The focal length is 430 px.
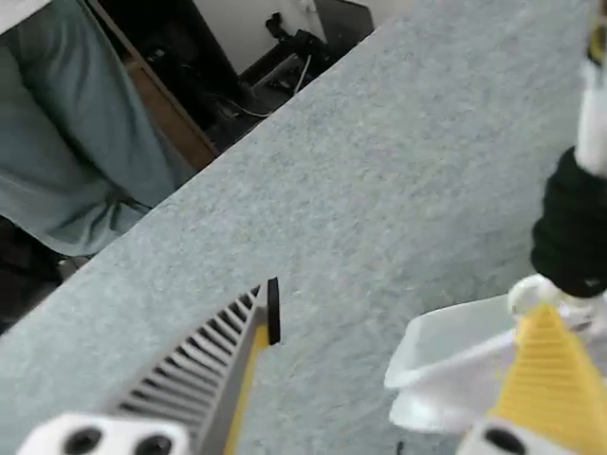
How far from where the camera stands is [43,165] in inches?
33.75

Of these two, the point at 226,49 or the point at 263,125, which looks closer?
the point at 263,125

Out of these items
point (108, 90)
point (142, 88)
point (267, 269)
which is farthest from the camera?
point (142, 88)

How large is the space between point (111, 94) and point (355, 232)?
67.5cm

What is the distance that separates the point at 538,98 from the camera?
402 mm

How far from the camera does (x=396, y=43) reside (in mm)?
519

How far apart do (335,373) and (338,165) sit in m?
0.212

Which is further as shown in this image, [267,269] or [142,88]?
[142,88]

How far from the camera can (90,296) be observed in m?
0.505

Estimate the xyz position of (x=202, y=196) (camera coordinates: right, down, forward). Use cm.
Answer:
(-10.8, -3.0, 51.4)

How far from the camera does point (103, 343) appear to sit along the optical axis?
18.11 inches

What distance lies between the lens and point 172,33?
54.12 inches

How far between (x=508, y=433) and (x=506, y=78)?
0.434 metres

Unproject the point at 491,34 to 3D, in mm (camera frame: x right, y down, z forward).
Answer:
(214, -202, 466)

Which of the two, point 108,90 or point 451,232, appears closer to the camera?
point 451,232

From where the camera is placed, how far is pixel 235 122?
1.639 metres

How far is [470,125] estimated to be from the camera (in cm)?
41.6

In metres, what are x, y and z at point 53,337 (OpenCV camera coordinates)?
(-0.274, 0.132, 0.495)

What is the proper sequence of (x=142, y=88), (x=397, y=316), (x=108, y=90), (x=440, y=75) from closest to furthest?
(x=397, y=316), (x=440, y=75), (x=108, y=90), (x=142, y=88)

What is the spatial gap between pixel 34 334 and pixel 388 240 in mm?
427

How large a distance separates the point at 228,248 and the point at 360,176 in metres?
0.158

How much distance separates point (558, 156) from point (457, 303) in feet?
0.509

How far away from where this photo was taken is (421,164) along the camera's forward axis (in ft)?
1.360
